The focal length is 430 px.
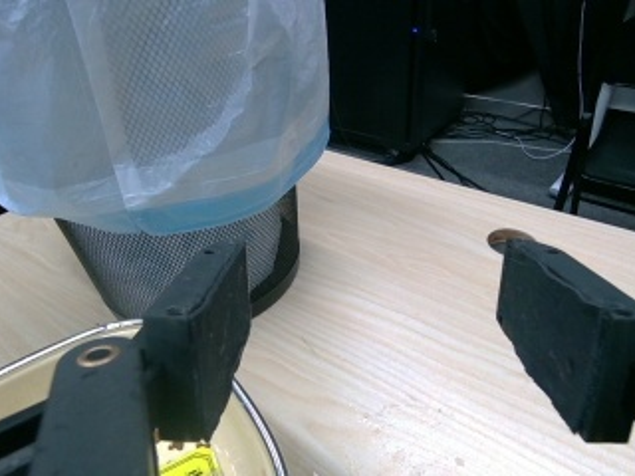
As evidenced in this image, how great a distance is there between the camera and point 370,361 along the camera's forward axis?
0.329 m

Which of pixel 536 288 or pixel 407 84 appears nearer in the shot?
pixel 536 288

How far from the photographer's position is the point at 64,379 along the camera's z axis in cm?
6.2

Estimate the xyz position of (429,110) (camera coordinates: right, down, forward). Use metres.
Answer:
(0.508, -0.578, 1.925)

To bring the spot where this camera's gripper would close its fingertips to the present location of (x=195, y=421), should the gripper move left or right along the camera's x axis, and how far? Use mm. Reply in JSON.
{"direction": "left", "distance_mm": 34}

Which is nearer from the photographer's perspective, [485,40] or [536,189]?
[536,189]

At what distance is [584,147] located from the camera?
102.4 centimetres

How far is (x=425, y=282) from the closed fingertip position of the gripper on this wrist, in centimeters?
30.1

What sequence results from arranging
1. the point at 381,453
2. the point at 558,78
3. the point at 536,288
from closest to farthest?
the point at 536,288 → the point at 381,453 → the point at 558,78

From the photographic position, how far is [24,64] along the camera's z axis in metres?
0.208

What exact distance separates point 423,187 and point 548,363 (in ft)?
1.572

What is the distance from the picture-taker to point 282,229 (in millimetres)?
375

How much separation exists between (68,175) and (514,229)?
41.2 centimetres

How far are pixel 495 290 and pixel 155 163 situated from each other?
29.8cm

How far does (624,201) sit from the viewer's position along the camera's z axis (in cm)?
98.3

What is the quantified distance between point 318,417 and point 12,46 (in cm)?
27.1

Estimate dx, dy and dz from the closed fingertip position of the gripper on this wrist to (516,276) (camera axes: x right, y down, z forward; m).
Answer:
(0.030, 0.000, -0.019)

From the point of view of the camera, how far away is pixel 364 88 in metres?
1.852

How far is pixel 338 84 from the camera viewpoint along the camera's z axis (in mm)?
1918

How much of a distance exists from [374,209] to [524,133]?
200.8 cm

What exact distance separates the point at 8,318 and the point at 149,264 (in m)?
0.190

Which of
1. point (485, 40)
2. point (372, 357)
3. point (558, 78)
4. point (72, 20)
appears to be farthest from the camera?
point (485, 40)

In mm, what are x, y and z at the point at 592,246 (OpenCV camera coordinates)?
(278, 9, 421)

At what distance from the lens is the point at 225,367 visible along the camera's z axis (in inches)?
3.32

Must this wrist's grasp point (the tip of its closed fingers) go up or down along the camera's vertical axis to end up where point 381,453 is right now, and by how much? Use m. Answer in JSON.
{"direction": "down", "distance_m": 0.128}

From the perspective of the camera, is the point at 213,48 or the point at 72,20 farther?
the point at 213,48

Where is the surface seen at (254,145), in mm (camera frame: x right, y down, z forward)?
(-39, -57, 270)
